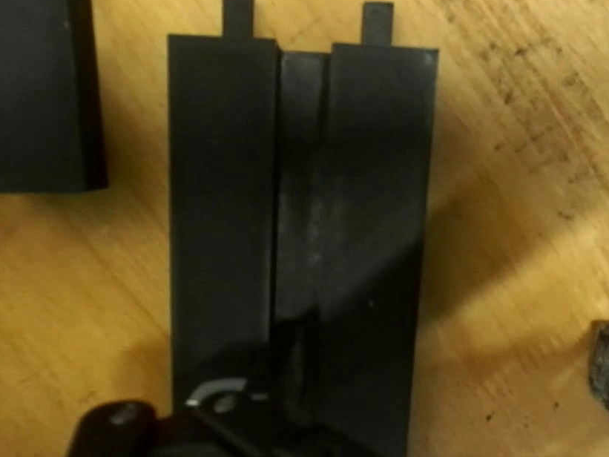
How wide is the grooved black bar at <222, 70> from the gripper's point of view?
2.7 centimeters
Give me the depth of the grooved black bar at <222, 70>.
13.5 centimeters
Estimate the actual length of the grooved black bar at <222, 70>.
8.1 centimeters
